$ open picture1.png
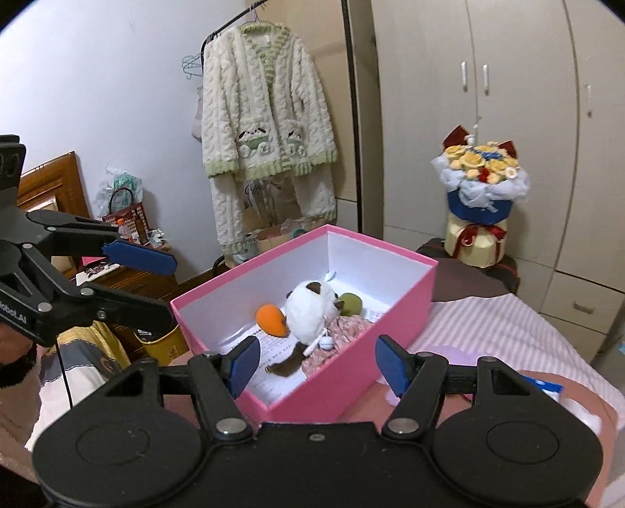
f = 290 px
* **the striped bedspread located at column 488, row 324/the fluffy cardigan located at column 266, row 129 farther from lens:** The fluffy cardigan
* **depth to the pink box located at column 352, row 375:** 28.3 centimeters
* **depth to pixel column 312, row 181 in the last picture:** 130.2 centimeters
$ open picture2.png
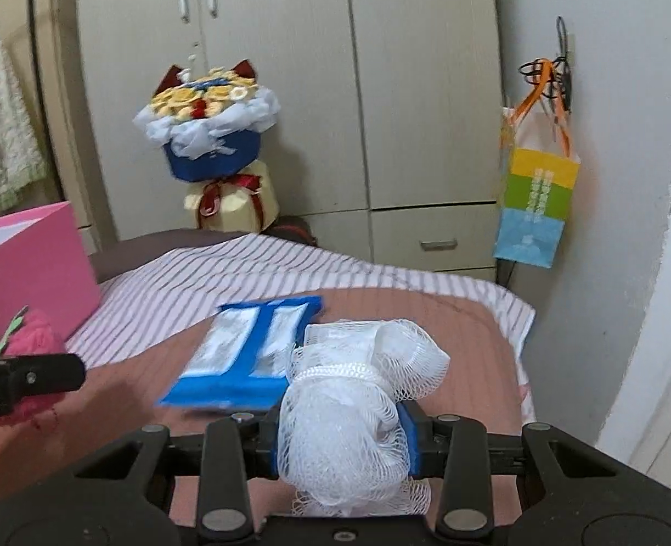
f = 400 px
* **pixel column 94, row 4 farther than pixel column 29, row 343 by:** 60.5 centimeters
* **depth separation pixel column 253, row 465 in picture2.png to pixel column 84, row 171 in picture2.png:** 101.4 centimeters
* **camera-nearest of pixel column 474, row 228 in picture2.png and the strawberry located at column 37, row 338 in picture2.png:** The strawberry located at column 37, row 338 in picture2.png
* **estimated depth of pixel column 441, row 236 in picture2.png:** 106.8 centimeters
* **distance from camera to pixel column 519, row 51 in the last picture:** 79.2 centimeters
